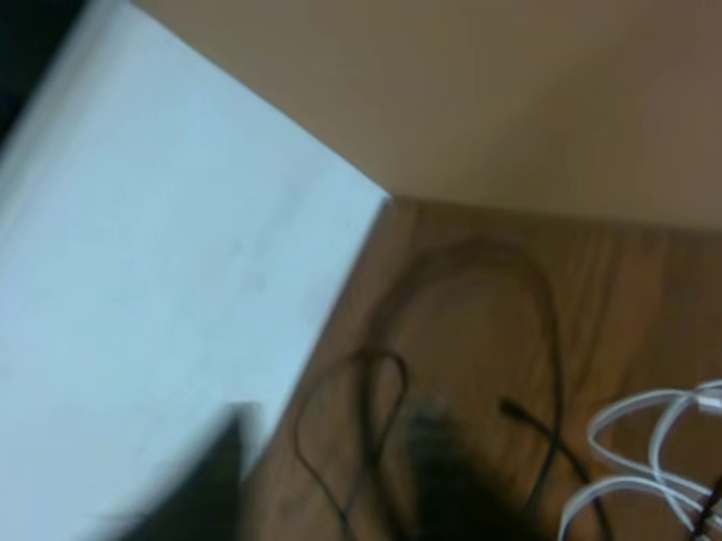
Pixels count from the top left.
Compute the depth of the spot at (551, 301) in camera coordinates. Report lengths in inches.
17.9 in
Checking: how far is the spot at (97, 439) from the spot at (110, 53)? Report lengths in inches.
14.0 in
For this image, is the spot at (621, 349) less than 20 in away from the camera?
yes
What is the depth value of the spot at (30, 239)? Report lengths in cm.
37.9 cm
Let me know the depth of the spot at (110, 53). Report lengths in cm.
40.5 cm
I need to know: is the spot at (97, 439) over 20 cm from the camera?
yes
